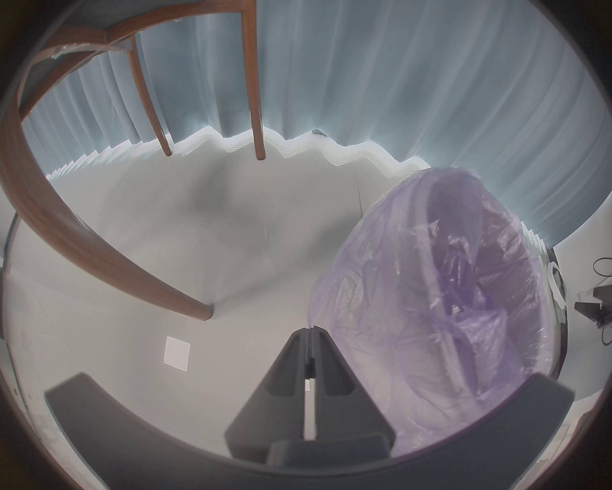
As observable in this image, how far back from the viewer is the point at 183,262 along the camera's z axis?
11.53 inches

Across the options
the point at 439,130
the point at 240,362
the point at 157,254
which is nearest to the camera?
the point at 240,362

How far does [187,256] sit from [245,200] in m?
0.18

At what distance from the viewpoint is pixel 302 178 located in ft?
1.42

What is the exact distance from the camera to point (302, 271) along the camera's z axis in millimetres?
318

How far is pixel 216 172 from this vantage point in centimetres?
41.5

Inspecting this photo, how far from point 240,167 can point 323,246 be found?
13.05 inches

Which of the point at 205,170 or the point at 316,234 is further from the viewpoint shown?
the point at 205,170

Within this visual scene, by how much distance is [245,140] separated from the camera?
19.59 inches

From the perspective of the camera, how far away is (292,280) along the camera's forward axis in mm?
307

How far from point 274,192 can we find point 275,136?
28.9cm

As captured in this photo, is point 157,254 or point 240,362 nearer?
point 240,362

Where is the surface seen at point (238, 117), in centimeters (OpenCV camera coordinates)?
(-21.2, -40.4, 41.6)

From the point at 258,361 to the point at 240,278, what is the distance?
0.15 m

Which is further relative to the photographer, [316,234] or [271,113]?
[271,113]

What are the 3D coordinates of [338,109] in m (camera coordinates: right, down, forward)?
(0.096, -0.397, 0.390)

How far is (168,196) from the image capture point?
0.36 meters

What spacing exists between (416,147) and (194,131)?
0.80 metres

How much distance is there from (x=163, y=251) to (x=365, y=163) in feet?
2.08

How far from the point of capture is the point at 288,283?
0.30 metres

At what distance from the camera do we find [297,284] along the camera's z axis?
0.30 m

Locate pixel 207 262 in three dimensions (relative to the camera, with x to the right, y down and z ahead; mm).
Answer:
(-200, 34, 300)

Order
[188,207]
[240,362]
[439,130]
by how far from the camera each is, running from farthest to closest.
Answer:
[439,130] > [188,207] > [240,362]
